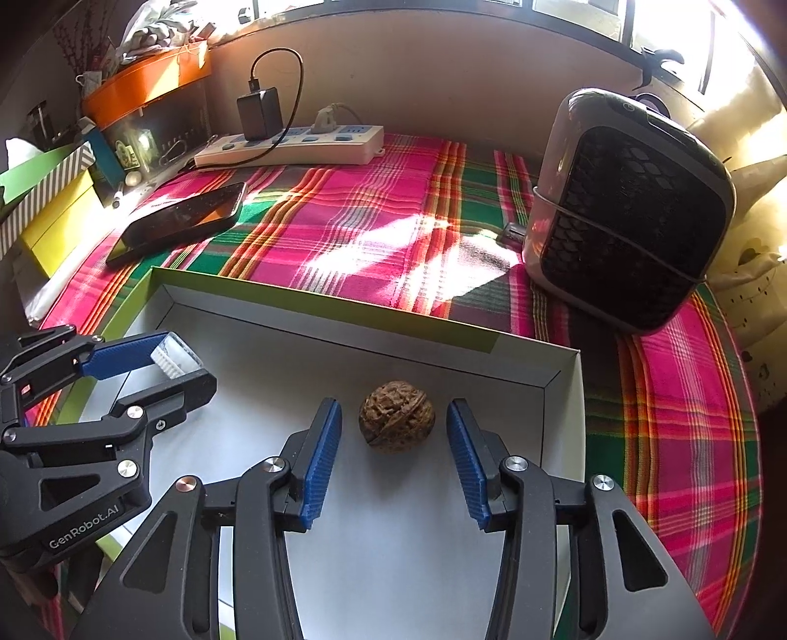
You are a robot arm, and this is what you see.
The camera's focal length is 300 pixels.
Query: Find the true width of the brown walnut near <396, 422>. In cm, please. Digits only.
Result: 2.9
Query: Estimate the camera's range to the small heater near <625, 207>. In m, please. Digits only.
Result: 0.106
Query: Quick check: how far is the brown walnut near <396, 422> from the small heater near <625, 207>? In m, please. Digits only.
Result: 0.147
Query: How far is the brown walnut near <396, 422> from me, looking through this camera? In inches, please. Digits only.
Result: 4.3
